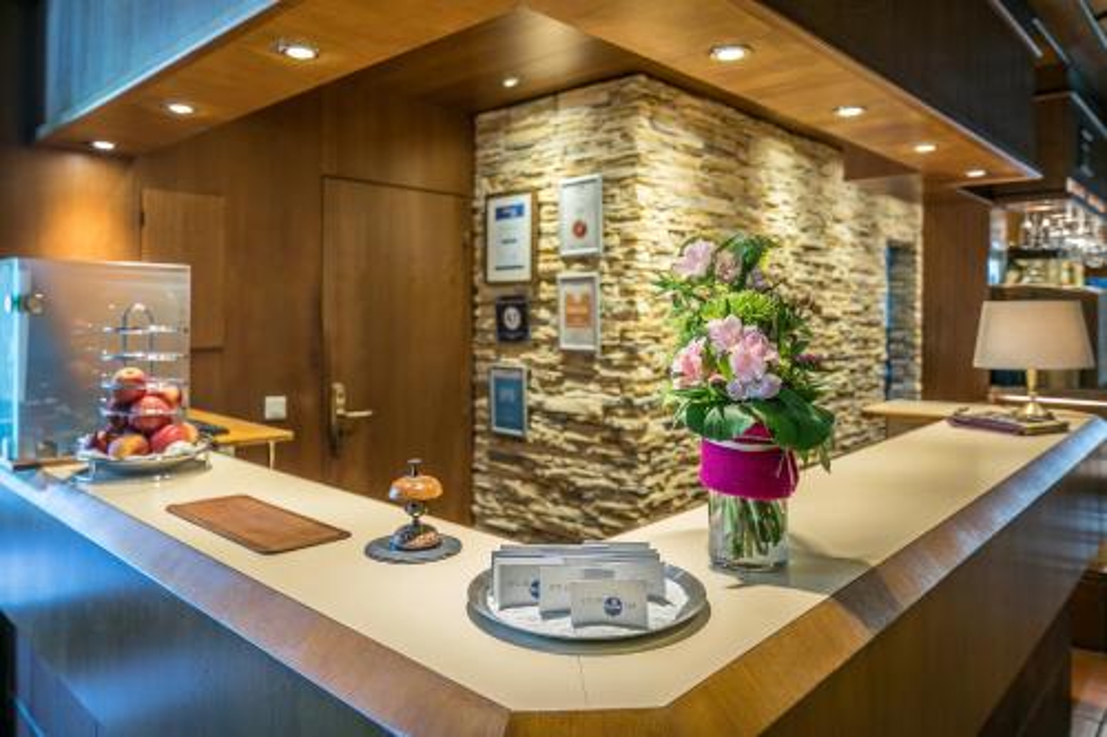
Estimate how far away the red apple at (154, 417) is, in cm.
211.7
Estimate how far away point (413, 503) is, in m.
1.419
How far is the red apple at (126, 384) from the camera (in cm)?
212.5
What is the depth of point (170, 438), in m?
2.119
